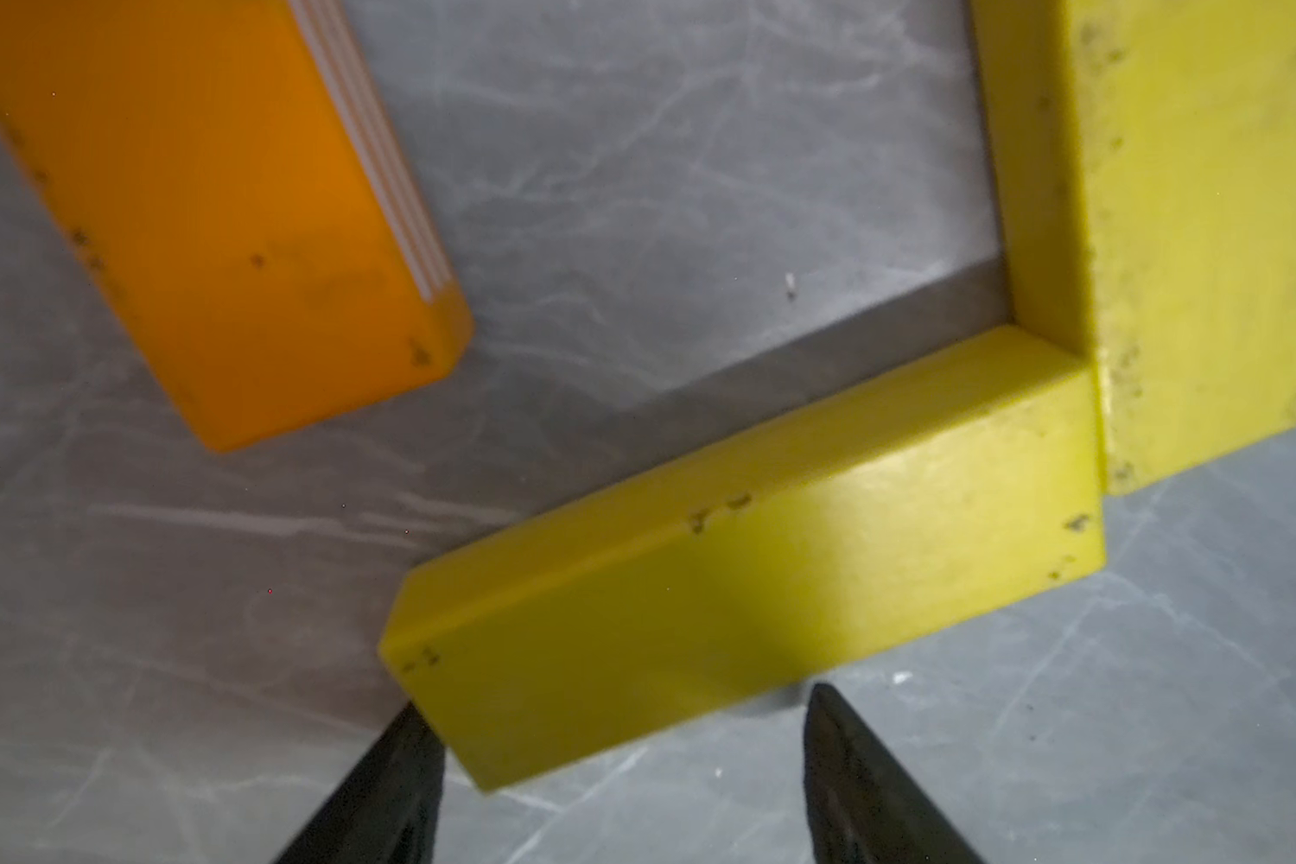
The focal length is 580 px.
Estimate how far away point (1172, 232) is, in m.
0.059
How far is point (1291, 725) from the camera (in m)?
0.112
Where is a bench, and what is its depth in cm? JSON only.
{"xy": [714, 149], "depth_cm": 6.7}
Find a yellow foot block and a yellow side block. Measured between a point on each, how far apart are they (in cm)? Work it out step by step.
Yellow foot block: pixel (744, 573), depth: about 7.2 cm
Yellow side block: pixel (1202, 175), depth: about 5.7 cm
Gap in the image plane: about 5.9 cm
Depth gap = 7.2 - 5.7 = 1.5 cm
Straight-line distance = sqrt(gap in the image plane^2 + depth gap^2) = sqrt(5.9^2 + 1.5^2) = 6.1 cm
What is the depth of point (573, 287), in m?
0.072
